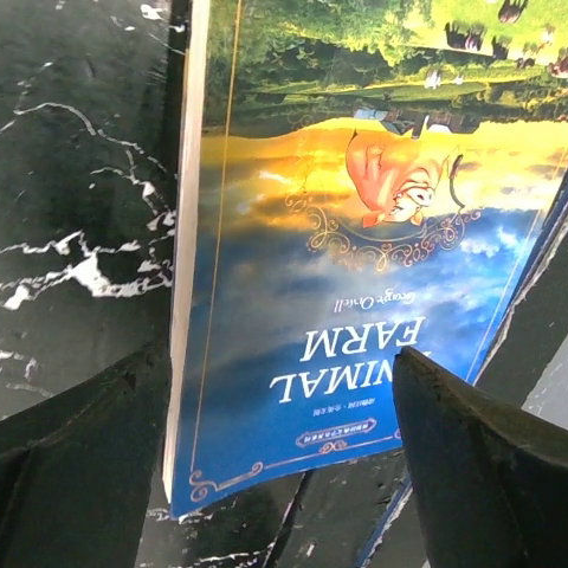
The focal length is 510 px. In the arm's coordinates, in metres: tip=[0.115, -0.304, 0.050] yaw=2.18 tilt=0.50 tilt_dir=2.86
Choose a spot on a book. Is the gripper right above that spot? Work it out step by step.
Book: at (386, 121)
Spot straight below the gripper: (255, 311)
Offset right in the picture ≈ 0.043 m
Offset up in the picture ≈ 0.057 m
Picture right, in the arm's axes = (cos(yaw), sin(yaw)) = (cos(2.18), sin(2.18)) = (-0.572, 0.820)
Picture up, in the arm's axes = (-sin(yaw), cos(yaw)) = (-0.820, -0.572)
Move = offset right * picture right + offset up * picture up = 0.043 * (-0.572, 0.820) + 0.057 * (-0.820, -0.572) = (-0.071, 0.003) m
Goal = tip + move = (0.115, -0.304) + (-0.071, 0.003) = (0.044, -0.301) m
Length of the move = sqrt((-0.071)^2 + 0.003^2) = 0.071 m
Lined up (within 0.02 m)? 0.071 >= 0.02, so no
